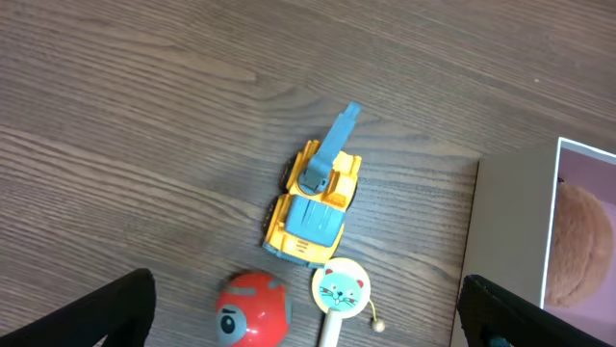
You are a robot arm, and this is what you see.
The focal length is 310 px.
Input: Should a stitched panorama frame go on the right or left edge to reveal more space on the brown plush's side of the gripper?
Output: Right
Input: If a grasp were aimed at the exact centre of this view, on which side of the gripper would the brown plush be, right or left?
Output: Right
